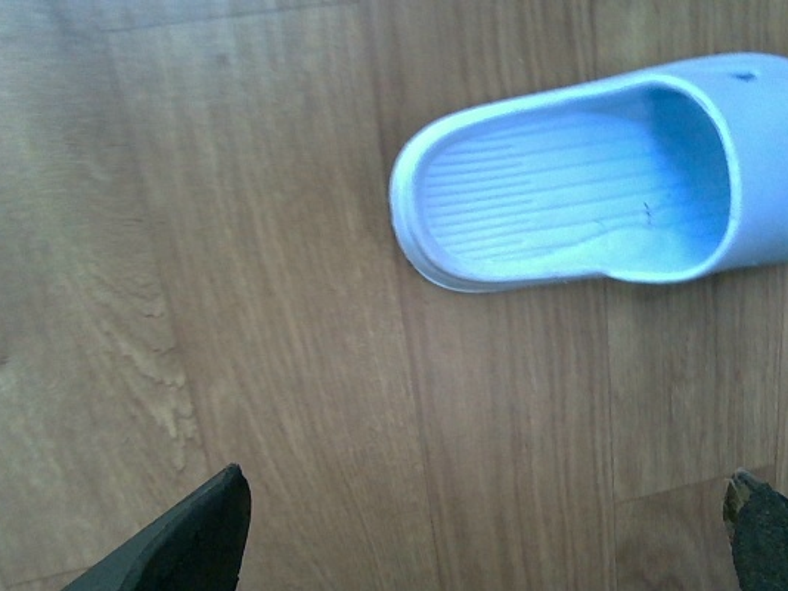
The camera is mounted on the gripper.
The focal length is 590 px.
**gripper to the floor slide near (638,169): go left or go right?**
right

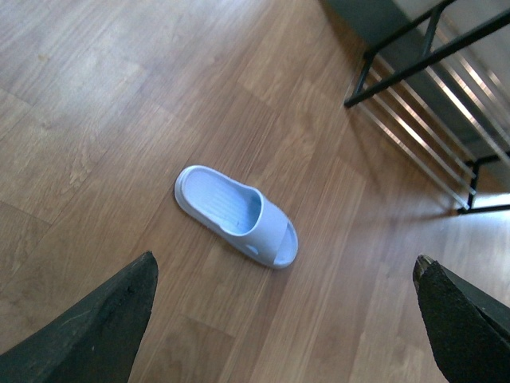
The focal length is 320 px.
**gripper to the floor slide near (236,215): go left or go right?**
left

